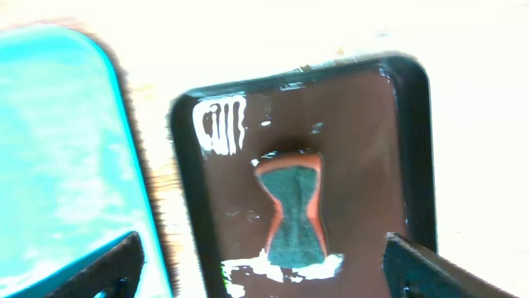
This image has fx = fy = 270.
Tell me the along-axis distance from the gripper's tips to the sponge at (289, 173). Report lengths in inches. -> 4.3
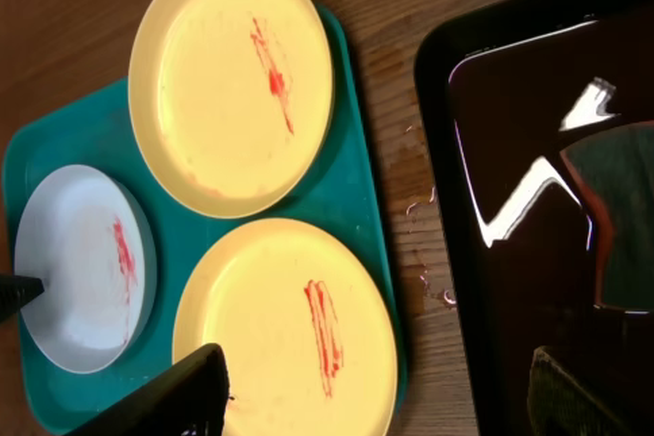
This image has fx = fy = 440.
Tell me the along-axis distance from the gripper's tips to the tray at (84, 135). Report lengths in inches. -> 13.4
